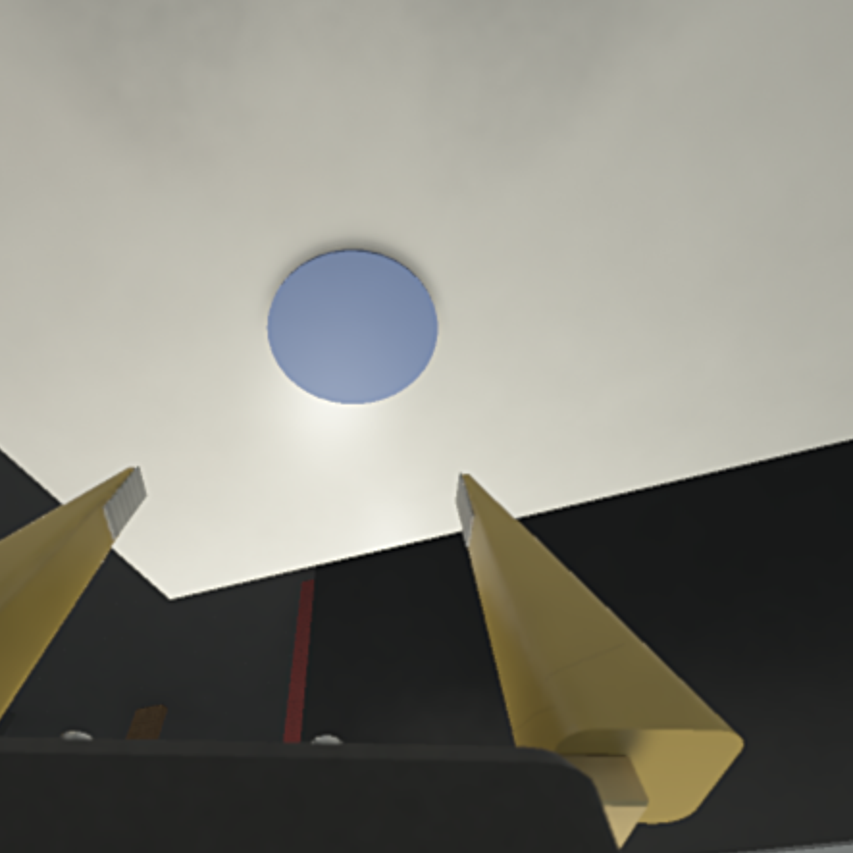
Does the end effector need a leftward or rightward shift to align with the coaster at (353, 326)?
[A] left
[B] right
B
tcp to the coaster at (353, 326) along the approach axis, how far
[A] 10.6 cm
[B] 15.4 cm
A
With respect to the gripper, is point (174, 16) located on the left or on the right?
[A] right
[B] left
B
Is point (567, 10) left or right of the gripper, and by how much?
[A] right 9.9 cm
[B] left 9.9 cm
A
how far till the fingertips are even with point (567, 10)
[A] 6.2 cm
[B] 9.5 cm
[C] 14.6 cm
B
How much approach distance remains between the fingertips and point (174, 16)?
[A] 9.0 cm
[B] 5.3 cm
A
